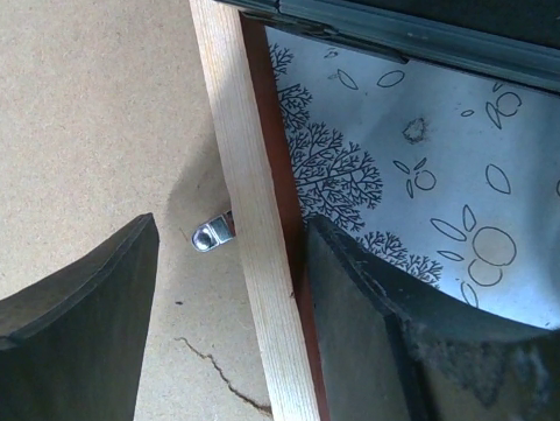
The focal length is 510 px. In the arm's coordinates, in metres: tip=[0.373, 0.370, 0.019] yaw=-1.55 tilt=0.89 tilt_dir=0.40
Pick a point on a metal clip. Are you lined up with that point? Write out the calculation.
Metal clip: at (215, 231)
Where the gripper would land, going straight down: (230, 226)
Error right in the image: about -0.008 m
Error up in the image: about -0.003 m
Image right, in the arm's axes = (cos(yaw), sin(yaw)) = (cos(-1.55), sin(-1.55)) = (0.021, -1.000)
Image up, in the arm's axes = (-sin(yaw), cos(yaw)) = (1.000, 0.021)
Move = error right * image right + error up * image up = -0.008 * (0.021, -1.000) + (-0.003) * (1.000, 0.021) = (-0.003, 0.008) m
Target = tip + move = (0.373, 0.370) + (-0.003, 0.008) = (0.370, 0.378) m
Length of the move = sqrt((-0.003)^2 + 0.008^2) = 0.009 m
Lined up (within 0.02 m)? 0.009 < 0.02, so yes
